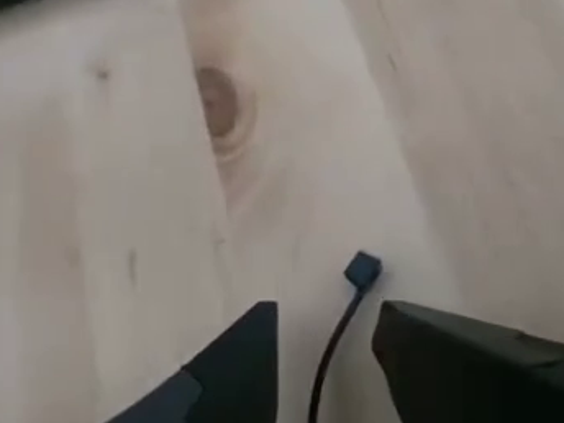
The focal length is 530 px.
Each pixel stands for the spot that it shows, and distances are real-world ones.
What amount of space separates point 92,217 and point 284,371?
6.5 cm

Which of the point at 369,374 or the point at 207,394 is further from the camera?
the point at 369,374

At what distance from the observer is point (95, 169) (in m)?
0.14

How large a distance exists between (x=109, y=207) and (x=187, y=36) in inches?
1.98

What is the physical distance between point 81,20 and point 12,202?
0.190 feet

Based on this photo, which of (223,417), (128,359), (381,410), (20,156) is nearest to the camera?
(223,417)

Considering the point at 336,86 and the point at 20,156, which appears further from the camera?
the point at 20,156

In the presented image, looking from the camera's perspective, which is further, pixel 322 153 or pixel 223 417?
pixel 322 153

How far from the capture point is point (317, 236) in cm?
11.6

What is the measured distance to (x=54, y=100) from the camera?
15.4cm

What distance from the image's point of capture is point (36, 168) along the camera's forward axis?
0.489ft

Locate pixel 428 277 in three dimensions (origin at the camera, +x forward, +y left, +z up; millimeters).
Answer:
(105, -29, -13)

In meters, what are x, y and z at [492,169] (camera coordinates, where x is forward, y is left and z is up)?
(0.107, -0.043, 0.008)

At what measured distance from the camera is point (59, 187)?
0.473 feet

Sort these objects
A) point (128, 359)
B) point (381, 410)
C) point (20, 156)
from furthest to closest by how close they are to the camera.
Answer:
point (20, 156) → point (128, 359) → point (381, 410)

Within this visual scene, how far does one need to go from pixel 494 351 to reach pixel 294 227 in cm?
5.6

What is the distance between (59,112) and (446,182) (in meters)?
0.11

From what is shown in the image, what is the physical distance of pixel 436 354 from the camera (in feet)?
0.26

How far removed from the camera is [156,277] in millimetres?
126

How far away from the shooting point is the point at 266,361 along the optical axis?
0.08 meters

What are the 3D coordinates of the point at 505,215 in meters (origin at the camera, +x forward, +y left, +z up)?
(0.104, -0.044, -0.001)

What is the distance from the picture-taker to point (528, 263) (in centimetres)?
10.0

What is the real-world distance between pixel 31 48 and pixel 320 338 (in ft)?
0.41
